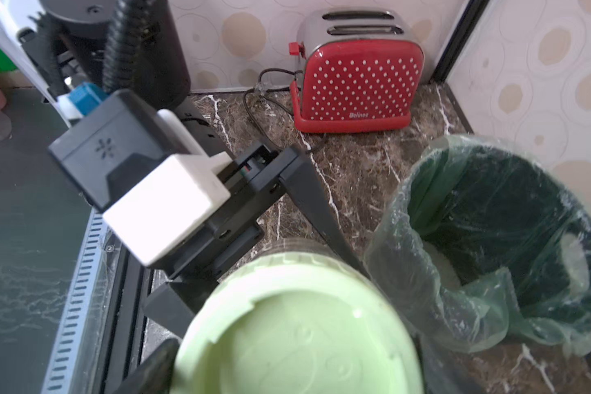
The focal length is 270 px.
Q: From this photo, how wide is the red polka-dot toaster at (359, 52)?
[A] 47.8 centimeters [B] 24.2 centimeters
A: B
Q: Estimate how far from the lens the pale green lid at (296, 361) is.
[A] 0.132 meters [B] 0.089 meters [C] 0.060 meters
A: B
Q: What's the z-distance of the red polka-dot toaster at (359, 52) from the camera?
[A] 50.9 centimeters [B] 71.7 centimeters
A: A
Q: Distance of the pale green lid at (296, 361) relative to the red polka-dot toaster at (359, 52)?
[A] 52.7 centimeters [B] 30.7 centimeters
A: A
